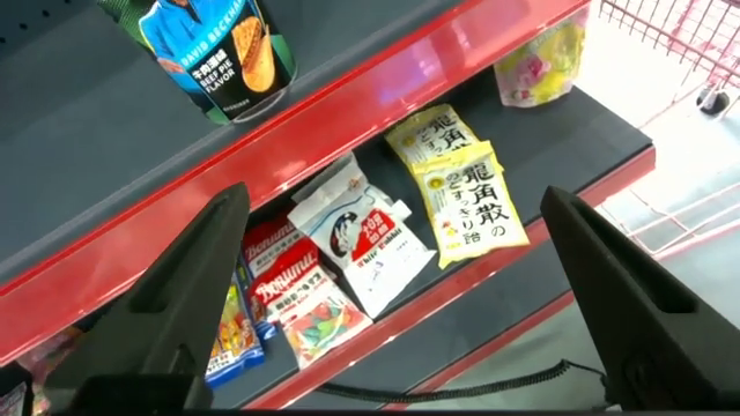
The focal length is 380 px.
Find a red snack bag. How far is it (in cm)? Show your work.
Location: (306, 304)
Edge pixels: (275, 261), (336, 345)
Span in pixels = √((336 − 275)² + (345 − 261)²) = 104 px
True span ≈ 16.3 cm
Distance = focal length × true span ÷ span in pixels = 380 × 16.3 ÷ 104 = 59.6 cm
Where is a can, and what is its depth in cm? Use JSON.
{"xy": [214, 41], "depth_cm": 17.7}
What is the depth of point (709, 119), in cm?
107.6
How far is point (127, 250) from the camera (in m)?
0.224
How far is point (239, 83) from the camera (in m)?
0.197
